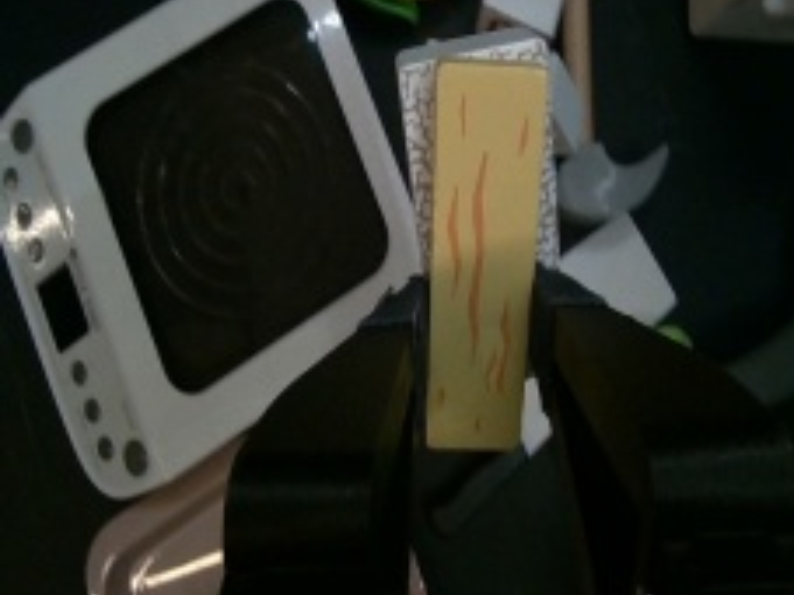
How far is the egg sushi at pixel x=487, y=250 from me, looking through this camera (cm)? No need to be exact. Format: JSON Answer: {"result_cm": 13}
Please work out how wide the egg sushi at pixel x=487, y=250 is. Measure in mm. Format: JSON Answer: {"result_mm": 24}
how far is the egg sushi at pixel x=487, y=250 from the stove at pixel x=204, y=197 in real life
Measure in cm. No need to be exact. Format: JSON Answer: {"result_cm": 20}
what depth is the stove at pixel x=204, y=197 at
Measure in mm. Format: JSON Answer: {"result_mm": 270}
